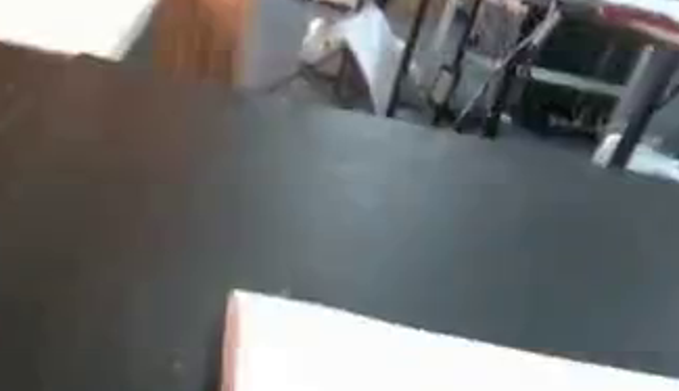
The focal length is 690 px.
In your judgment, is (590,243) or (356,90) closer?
(590,243)

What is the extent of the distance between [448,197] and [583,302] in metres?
0.123

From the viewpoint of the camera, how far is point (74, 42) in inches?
24.19

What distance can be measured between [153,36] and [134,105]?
0.666m

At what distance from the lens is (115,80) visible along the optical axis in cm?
54.0

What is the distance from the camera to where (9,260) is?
29.2 cm

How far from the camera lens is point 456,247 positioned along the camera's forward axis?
1.401 ft

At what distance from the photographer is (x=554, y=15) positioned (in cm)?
229.4

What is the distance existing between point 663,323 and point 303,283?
0.678ft

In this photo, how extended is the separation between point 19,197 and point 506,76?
2.173 metres

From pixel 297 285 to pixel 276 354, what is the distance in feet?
0.245

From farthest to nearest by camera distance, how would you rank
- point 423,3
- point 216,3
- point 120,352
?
point 423,3 > point 216,3 > point 120,352

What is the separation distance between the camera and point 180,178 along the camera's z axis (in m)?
0.414

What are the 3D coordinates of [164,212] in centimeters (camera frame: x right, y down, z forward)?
(-9.6, 0.9, 37.1)

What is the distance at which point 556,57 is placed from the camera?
4279mm

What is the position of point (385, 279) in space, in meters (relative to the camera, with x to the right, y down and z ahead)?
(0.023, 0.044, 0.370)

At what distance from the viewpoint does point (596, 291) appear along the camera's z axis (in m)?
0.424

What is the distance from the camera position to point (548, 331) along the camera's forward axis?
0.367 metres

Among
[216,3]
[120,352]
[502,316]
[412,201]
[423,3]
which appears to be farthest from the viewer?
[423,3]

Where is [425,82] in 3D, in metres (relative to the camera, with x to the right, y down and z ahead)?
(0.403, -0.548, 3.615)

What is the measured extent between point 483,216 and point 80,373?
0.310m

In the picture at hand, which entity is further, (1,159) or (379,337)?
(1,159)

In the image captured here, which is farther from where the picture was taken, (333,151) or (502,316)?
(333,151)
